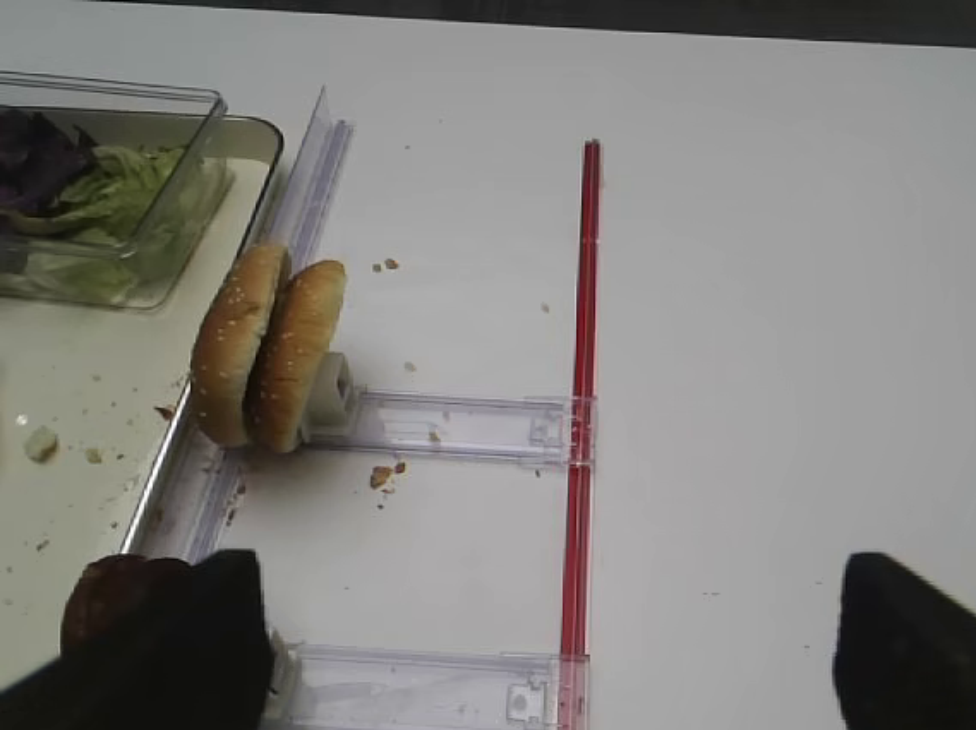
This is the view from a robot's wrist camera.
Along the gripper's pointing direction, would the patties at 108,600 lie beyond a 0.1 metres advance? (yes/no)
Yes
Which direction and how far sideways to align the fingertips with the patties at 108,600 in metres? Round it.
0.15 left
